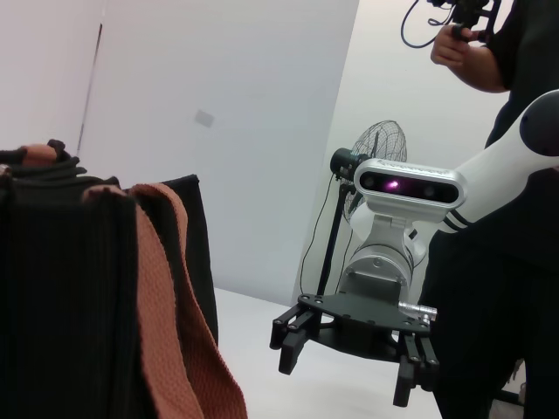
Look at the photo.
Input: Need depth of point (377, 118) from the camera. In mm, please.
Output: Roughly 2654 mm from the viewpoint.
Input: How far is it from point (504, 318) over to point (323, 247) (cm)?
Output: Estimated: 191.9 cm.
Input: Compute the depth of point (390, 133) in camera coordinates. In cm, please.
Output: It's about 260.8 cm away.
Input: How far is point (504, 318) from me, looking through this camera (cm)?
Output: 94.9 cm from the camera.
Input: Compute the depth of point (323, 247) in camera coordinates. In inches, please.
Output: 112.7 in or so.
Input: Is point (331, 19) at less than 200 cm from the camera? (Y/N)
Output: Y.
